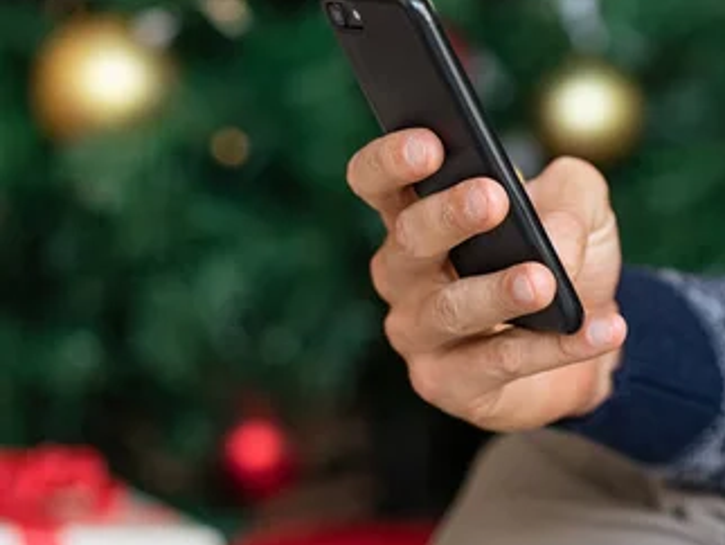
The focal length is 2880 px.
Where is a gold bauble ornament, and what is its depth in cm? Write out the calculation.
Position in the image: (97, 77)
Endpoints: (32, 97), (165, 57)
Size in pixels = √((165 - 32)² + (97 - 57)²) = 139 px
Physical size ≈ 7.8 cm
Depth = focal length · physical size / size in pixels = 2880 · 7.8 / 139 = 161.6 cm
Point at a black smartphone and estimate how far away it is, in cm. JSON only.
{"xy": [446, 111], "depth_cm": 90.1}
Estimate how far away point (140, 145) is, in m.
1.604
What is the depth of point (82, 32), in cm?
162.8
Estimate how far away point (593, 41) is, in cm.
171.5
